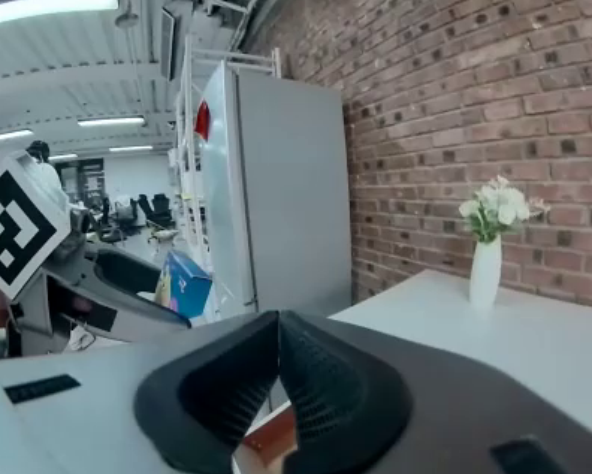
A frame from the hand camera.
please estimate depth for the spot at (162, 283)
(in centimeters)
Around 20.1cm

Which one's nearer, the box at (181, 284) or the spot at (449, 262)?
The box at (181, 284)

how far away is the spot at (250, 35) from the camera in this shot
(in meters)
Around 1.655m

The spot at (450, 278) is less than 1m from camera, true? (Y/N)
Y

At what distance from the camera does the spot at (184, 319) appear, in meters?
Around 0.162m

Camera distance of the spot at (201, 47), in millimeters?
Around 1666mm

